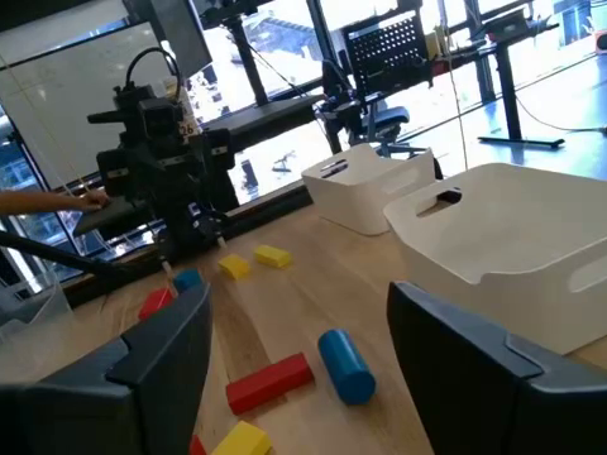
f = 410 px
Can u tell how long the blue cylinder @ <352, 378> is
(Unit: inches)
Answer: 2.5 in
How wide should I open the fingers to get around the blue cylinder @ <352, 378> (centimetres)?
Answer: 3.0 cm
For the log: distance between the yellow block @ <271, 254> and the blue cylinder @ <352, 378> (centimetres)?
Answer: 30.9 cm
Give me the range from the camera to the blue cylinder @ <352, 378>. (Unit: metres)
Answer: 0.311 m
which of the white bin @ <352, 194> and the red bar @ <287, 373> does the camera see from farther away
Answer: The white bin
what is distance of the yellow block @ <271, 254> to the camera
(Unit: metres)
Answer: 0.605 m
